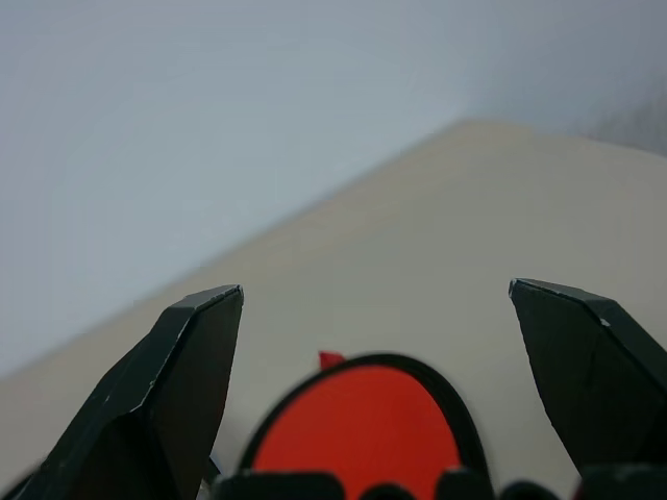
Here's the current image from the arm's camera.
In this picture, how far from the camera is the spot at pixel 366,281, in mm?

Approximately 409 millimeters.

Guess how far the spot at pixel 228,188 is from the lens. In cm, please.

Approximately 60.4 centimeters.

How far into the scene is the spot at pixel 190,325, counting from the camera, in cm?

Approximately 7.3 centimeters.

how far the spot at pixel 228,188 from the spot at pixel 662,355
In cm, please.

Approximately 58.4 centimeters.

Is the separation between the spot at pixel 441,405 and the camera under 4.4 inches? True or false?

False.

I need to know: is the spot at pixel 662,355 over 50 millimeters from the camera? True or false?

True.

